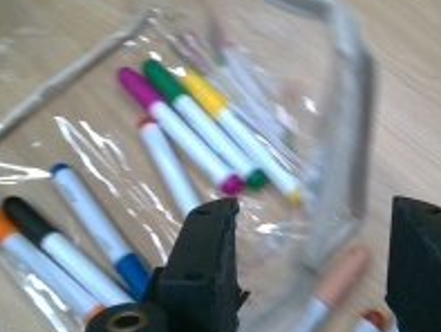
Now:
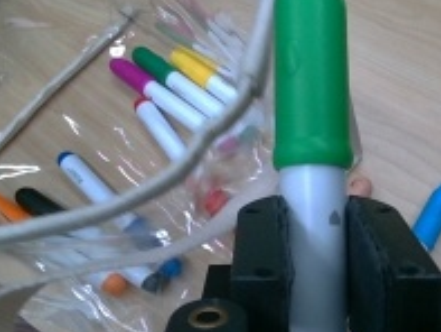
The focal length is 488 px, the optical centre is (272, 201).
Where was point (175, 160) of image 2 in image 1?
[177, 195]
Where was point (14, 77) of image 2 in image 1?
[10, 63]
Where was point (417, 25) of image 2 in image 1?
[437, 88]
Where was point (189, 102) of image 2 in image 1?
[197, 132]
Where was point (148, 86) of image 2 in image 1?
[156, 106]
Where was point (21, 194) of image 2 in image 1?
[8, 203]
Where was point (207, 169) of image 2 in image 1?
hidden
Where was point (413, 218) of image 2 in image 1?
hidden
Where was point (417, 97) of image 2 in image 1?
[426, 165]
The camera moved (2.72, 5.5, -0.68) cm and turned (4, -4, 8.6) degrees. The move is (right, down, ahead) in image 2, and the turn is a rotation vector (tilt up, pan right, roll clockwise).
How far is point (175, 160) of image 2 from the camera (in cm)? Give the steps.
Match in image 1: (177, 195)
Lens distortion: small
Corrected for the turn = (177, 195) rotated by (-4, 4, -8.6) degrees = (214, 240)
Parallax in y = 240 - 160 = 80 px
Pixels from centre = 240 - 201 = 39 px
Depth = (focal length * move down - pixels from centre * move ahead) / parallax = (488 * 5.5 - 39 * (-0.68)) / 80 = (2684 - (-26.52)) / 80 = 2710.52 / 80 = 33.9 cm
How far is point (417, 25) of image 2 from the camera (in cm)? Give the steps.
Match in image 1: (437, 88)
Lens distortion: small
Corrected for the turn = (437, 88) rotated by (-4, 4, -8.6) degrees = (456, 95)
Parallax in y = 95 - 25 = 70 px
Pixels from centre = 95 - 201 = -106 px
Depth = (focal length * move down - pixels from centre * move ahead) / parallax = (488 * 5.5 - (-106) * (-0.68)) / 70 = (2684 - 72.08) / 70 = 2611.92 / 70 = 37.3 cm
